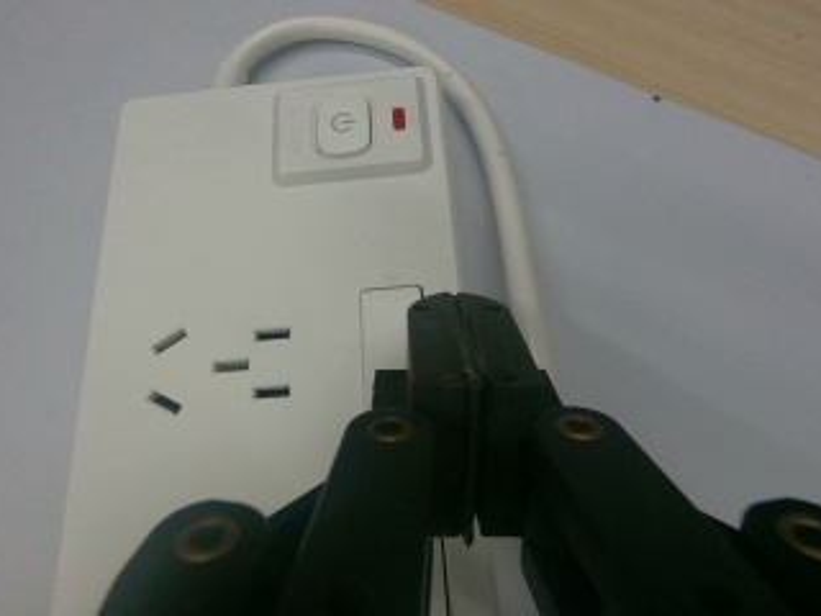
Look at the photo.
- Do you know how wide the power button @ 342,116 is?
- 1.3 centimeters
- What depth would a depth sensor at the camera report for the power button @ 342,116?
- 13.7 centimeters
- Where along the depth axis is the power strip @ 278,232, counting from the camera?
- 13.1 centimeters
